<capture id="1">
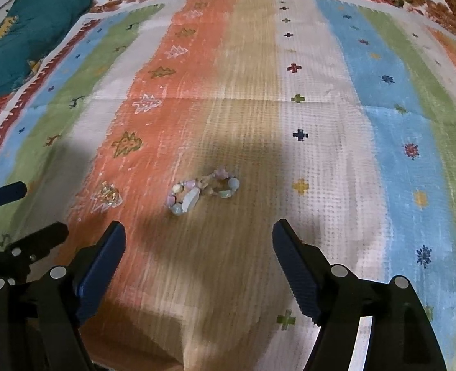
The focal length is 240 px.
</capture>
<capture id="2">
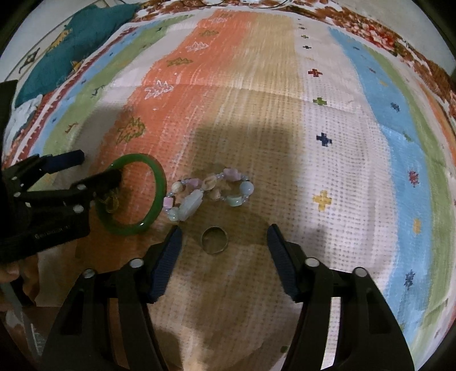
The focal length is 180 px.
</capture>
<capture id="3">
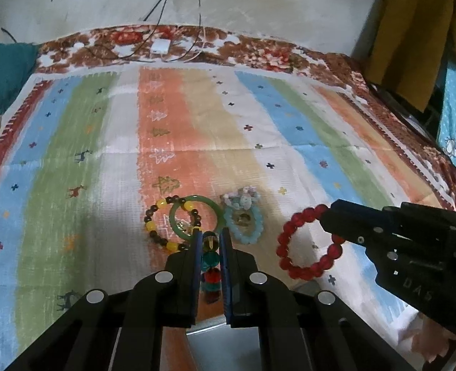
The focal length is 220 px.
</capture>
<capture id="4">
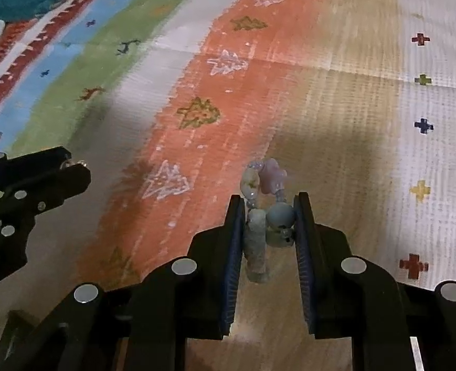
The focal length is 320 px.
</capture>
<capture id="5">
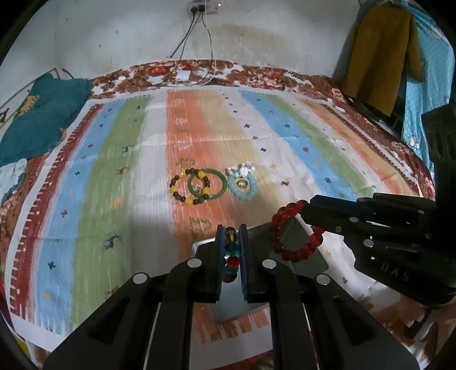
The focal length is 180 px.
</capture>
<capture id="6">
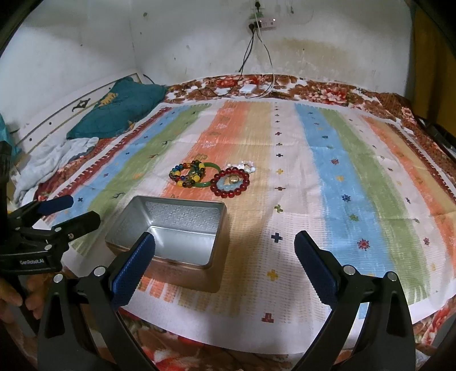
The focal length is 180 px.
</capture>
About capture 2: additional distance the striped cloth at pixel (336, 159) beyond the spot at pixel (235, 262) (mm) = 20
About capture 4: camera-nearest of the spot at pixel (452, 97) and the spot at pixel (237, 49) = spot at pixel (452, 97)
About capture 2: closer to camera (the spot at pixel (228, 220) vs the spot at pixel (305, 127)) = spot at pixel (228, 220)
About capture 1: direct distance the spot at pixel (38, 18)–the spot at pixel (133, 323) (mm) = 905
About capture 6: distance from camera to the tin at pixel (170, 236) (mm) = 259
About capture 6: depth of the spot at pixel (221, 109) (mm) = 681
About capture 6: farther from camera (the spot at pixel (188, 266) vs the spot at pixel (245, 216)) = spot at pixel (245, 216)
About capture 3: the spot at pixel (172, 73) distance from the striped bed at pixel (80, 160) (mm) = 416
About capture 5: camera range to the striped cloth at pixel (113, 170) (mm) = 315
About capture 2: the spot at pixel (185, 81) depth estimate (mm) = 182
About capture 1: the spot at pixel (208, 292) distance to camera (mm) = 173
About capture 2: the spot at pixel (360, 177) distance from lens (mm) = 123
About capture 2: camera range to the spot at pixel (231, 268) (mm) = 109
